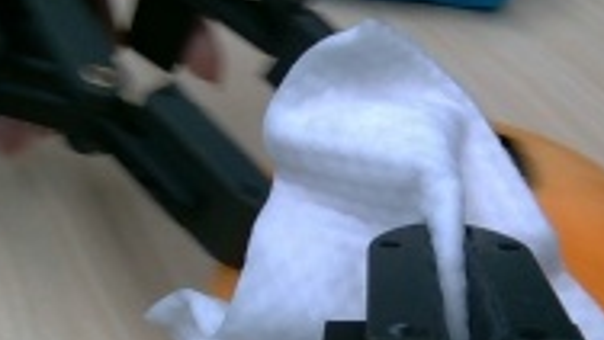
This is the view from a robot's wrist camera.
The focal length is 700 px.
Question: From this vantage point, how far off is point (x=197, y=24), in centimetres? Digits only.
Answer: 20.4

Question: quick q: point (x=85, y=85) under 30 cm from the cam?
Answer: Yes.

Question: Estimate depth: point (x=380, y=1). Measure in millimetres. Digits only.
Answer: 368

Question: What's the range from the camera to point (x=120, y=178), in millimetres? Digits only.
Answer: 281

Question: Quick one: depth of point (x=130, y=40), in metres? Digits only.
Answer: 0.213

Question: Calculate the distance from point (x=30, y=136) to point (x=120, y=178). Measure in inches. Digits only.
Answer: 4.5

